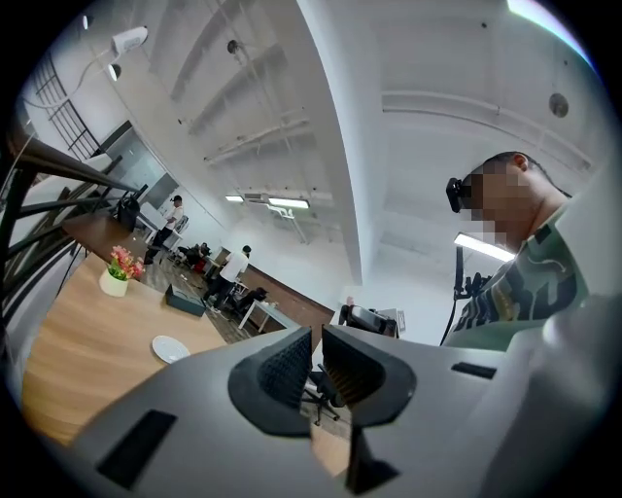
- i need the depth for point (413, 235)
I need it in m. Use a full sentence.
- The range from the camera to point (413, 235) is 2.619 m.
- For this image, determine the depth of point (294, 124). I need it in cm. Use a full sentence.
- Point (294, 124) is at a depth of 199.1 cm.
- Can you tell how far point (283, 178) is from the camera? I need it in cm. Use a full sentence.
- Looking through the camera, point (283, 178) is about 339.2 cm away.
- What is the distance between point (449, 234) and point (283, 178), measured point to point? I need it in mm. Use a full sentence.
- As the crow flies, point (449, 234) to point (283, 178) is 3788 mm.
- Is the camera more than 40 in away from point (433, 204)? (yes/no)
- yes
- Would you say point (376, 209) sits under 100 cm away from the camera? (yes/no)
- no
